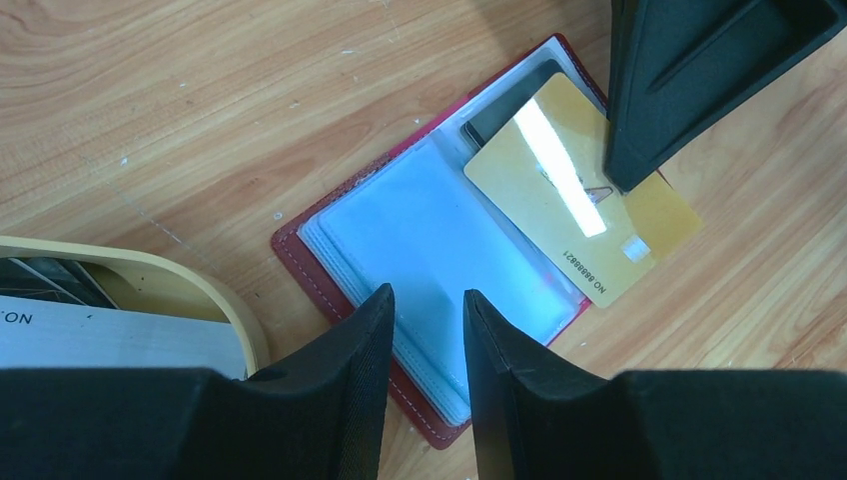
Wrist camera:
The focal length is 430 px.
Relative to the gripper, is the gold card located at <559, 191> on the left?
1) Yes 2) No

2

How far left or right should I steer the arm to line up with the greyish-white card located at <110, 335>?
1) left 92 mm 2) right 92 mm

1

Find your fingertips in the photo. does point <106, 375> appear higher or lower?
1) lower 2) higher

1

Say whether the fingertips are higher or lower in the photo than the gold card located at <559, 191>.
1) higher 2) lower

2

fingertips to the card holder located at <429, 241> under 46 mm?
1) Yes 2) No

1

